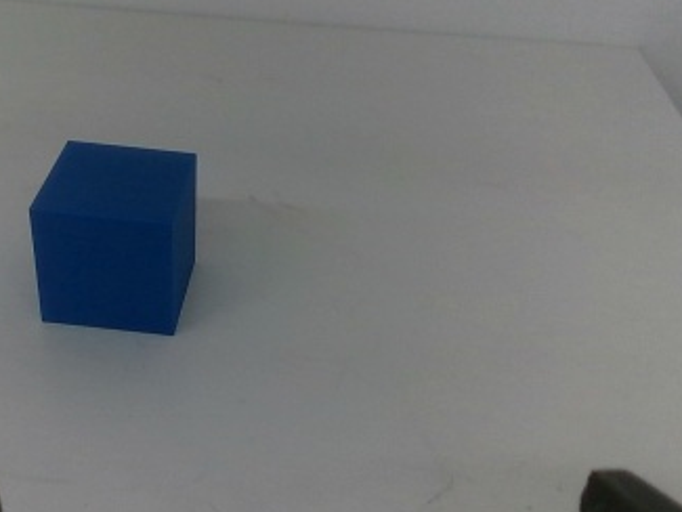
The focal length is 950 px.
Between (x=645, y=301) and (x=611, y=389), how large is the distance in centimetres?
6.6

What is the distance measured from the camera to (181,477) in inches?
12.10

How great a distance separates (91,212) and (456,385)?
14.9cm

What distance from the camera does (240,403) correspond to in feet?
1.109

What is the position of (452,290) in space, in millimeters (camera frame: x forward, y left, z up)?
(411, -47, -15)

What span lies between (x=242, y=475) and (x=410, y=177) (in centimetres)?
21.7

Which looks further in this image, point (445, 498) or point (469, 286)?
point (469, 286)

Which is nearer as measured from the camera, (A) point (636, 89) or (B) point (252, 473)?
(B) point (252, 473)

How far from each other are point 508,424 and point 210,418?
0.352ft

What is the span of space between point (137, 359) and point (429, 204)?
0.178 meters

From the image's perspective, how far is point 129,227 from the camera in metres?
0.333

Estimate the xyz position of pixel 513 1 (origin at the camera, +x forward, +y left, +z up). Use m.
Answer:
(0.640, -0.111, 0.166)

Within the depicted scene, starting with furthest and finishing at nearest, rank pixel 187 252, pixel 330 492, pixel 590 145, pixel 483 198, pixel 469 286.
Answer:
pixel 590 145 → pixel 483 198 → pixel 469 286 → pixel 187 252 → pixel 330 492

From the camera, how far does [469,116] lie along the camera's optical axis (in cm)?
55.3

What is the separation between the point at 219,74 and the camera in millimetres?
558

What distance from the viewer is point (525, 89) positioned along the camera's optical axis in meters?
0.591

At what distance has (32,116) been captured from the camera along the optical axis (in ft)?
1.609

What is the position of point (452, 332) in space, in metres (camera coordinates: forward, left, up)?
(0.387, -0.044, -0.031)

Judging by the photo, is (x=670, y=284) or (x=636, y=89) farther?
(x=636, y=89)

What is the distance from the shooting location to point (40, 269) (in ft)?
1.128

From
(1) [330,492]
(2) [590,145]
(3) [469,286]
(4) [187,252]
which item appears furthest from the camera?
(2) [590,145]

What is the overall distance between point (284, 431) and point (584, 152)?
0.278 m

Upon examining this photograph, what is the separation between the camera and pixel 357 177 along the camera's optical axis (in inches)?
18.85
